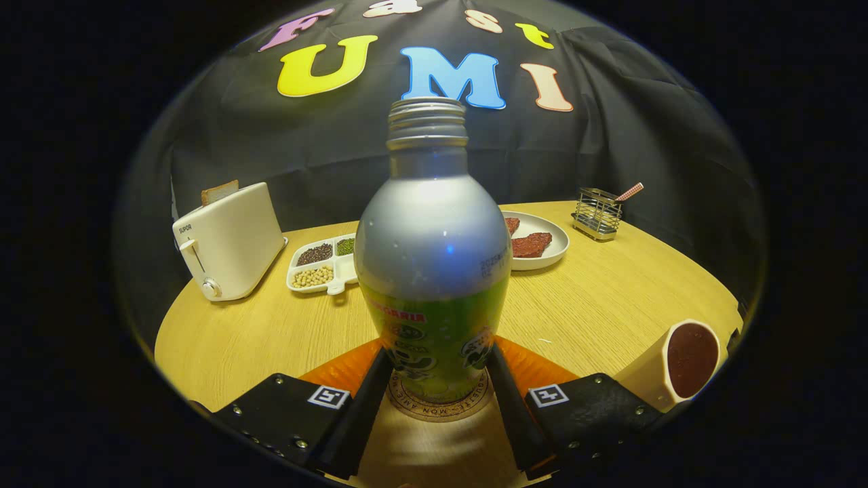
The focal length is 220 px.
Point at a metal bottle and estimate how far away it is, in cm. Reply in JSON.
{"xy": [432, 234], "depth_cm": 6.6}
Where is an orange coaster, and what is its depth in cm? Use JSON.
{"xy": [429, 412], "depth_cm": 11.2}
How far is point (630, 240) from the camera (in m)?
0.346
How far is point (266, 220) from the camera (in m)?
0.295
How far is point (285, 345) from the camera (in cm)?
15.7
